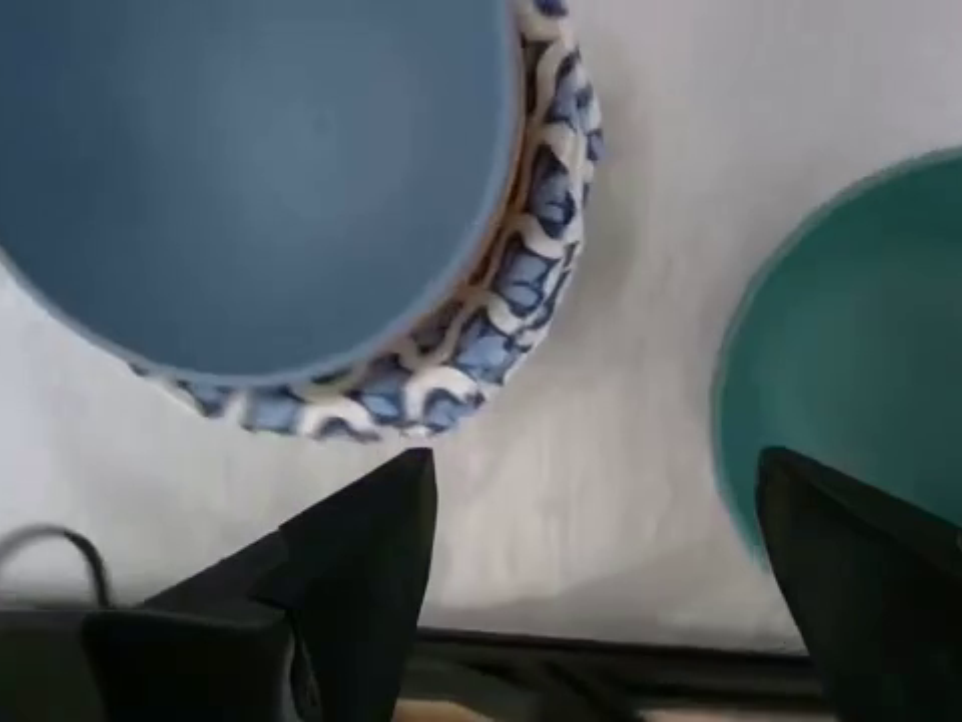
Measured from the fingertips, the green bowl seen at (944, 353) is 0.151 m away.
